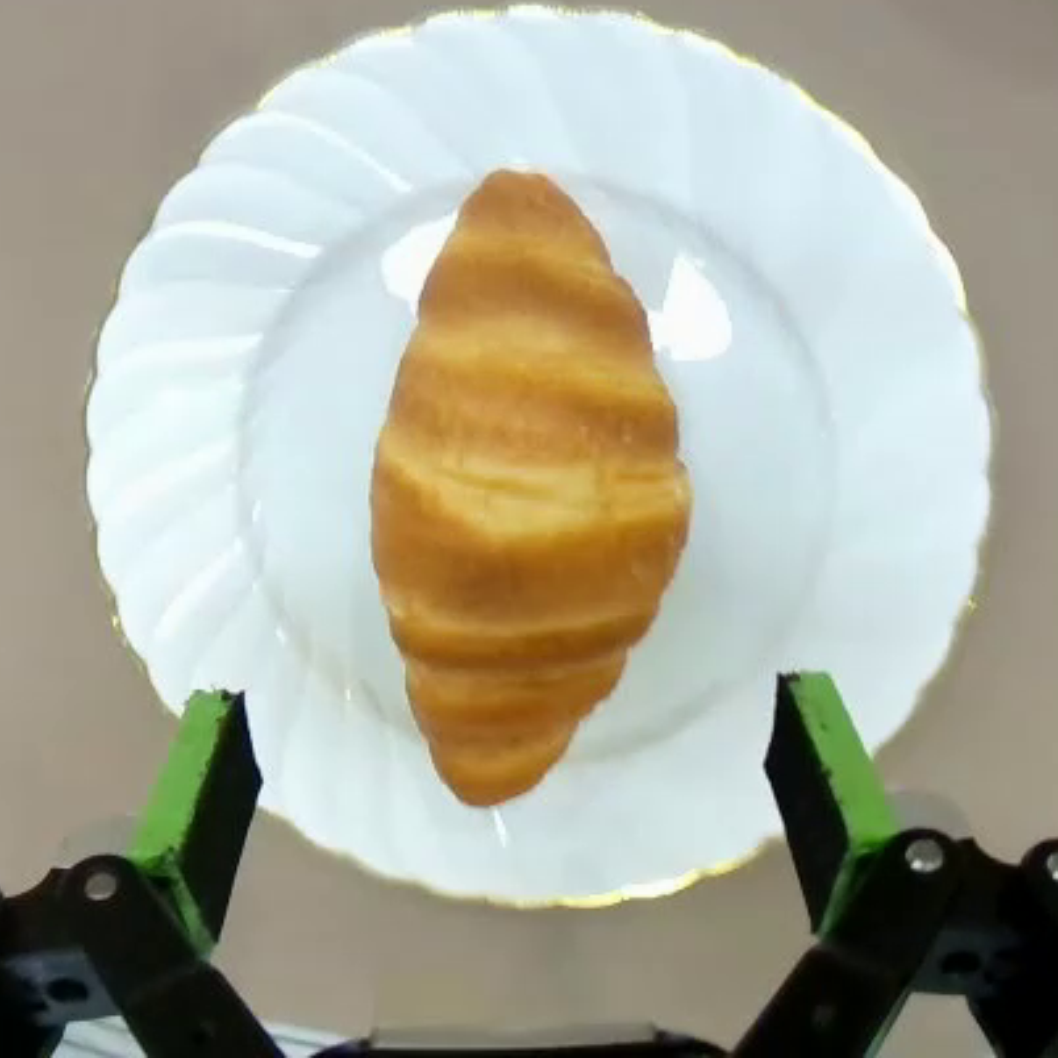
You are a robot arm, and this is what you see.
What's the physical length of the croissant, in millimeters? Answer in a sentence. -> Along its longest axis, the croissant measures 132 mm.
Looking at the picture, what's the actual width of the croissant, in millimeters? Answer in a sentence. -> Side to side, the width of the croissant is about 67 mm.
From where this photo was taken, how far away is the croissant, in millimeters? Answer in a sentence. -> Measured from the camera, the croissant is 186 mm away.
